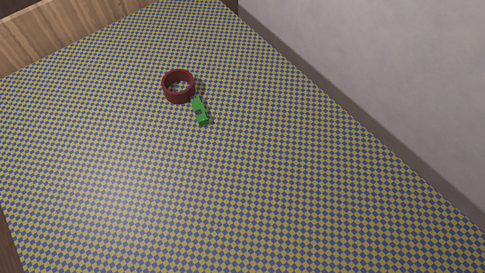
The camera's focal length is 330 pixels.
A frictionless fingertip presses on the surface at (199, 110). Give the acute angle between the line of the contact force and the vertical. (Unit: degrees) 0°
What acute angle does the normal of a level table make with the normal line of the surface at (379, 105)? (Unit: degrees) 90°
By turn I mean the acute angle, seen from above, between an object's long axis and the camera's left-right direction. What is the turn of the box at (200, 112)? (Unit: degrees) 70°
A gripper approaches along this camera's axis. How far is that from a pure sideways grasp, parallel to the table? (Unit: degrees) 61°
